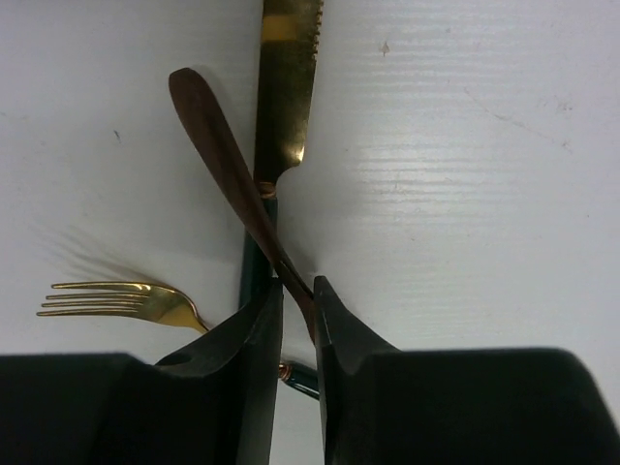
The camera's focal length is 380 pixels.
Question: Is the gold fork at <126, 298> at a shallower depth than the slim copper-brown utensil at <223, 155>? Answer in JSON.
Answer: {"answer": false}

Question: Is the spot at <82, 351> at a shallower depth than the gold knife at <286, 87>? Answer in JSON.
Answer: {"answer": false}

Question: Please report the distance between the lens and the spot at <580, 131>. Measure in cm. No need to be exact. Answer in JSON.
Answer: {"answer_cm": 12}

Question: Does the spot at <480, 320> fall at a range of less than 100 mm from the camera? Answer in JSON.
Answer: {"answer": false}

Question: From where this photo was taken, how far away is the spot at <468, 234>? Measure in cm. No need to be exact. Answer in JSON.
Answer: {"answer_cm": 14}

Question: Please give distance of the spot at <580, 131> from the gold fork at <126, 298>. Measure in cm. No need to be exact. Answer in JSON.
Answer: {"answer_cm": 18}

